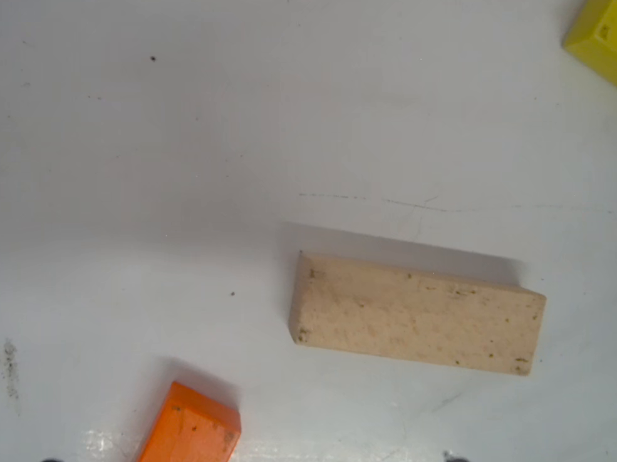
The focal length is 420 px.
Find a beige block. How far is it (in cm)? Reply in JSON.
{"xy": [368, 308], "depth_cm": 14.5}
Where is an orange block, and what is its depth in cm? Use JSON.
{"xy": [196, 431], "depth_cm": 14.7}
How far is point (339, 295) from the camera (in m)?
0.144
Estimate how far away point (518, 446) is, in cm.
17.1
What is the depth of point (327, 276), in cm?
14.3
